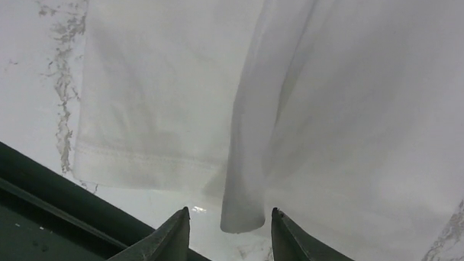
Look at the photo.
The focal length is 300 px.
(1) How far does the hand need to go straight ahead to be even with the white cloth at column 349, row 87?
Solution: For the fingertips to be even with the white cloth at column 349, row 87, the arm must advance 5.6 centimeters.
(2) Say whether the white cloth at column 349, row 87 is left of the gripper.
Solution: no
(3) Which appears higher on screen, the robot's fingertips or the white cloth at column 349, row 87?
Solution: In the frame, the white cloth at column 349, row 87 appears higher than the robot's fingertips.
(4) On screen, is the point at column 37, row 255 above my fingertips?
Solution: No.
